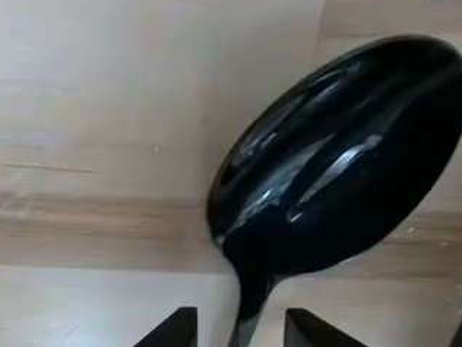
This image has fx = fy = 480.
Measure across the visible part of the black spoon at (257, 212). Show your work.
Actual span ≈ 3.2 cm
Edge pixels: (215, 177), (325, 269)
Span in the image = √((325 − 215)² + (269 − 177)²) = 143 px
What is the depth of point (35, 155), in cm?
10.4
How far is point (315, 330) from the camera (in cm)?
9.2
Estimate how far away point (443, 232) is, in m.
0.12
